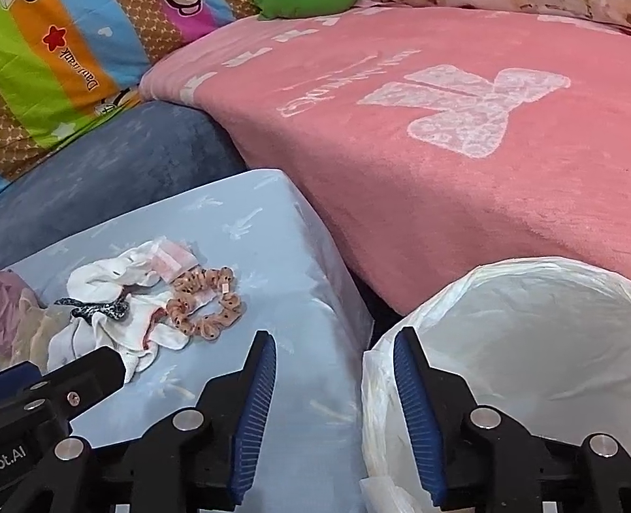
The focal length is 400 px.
Is the scrunchie at <208, 307> less than 16 centimetres out from the lens? Return a boolean. Not visible? Then just say 'unknown'. False.
Let me know the depth of the spot at pixel <78, 312>. Don't use digits. Thirty-four centimetres.
Tell me the distance from the camera to the spot at pixel <380, 253>. Don't use digits. Fifty-one centimetres.
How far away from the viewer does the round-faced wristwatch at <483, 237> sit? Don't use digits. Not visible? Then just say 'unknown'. unknown
